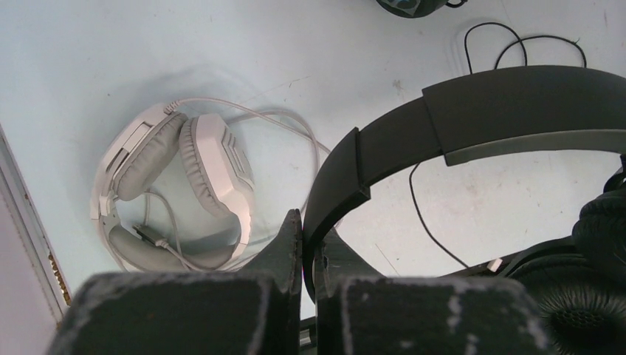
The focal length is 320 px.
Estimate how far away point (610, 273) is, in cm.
14.8
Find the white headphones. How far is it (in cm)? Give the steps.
Pixel: (142, 151)
Edge pixels: (94, 186), (253, 186)
Apparent size = 253 - 94 = 159 px
True size ≈ 16.4 cm
Distance = focal length × true size / apparent size = 320 × 16.4 / 159 = 33.0 cm
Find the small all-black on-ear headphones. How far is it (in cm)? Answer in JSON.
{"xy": [546, 107], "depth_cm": 6.6}
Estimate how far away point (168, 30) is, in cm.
39.4
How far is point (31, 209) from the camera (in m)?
0.435
